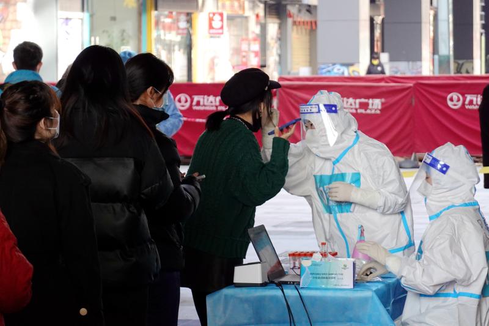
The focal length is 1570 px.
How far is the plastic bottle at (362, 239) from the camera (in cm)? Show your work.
Edge pixels: (358, 225), (366, 261)
Actual size ≈ 19.5 cm
Size in pixels = √((366 − 358)² + (261 − 225)²) = 37 px
Distance from the camera = focal length × actual size / size in pixels = 1570 × 19.5 / 37 = 827.4 cm
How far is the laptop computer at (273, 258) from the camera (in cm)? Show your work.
Edge pixels: (252, 227), (293, 284)
Actual size ≈ 35.2 cm
Size in pixels = √((293 − 252)² + (284 − 227)²) = 70 px
Distance from the camera = focal length × actual size / size in pixels = 1570 × 35.2 / 70 = 789.5 cm
